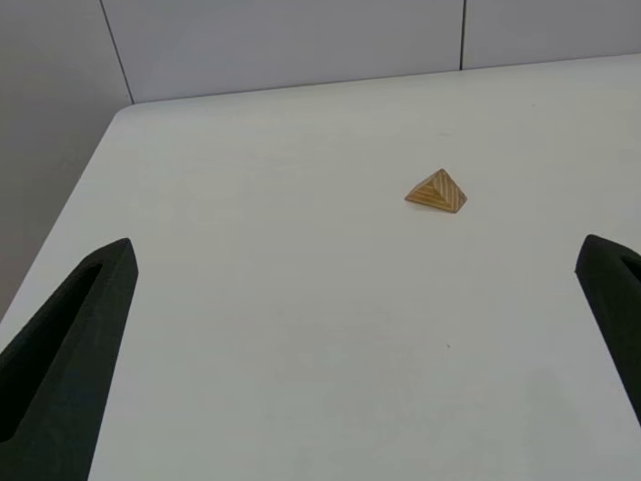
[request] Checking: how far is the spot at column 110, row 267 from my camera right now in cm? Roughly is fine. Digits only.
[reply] 10
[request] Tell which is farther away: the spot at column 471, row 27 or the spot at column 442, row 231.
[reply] spot at column 471, row 27
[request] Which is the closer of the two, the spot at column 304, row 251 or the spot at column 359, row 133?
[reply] spot at column 304, row 251
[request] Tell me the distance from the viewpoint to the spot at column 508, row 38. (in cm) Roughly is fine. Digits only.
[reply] 70
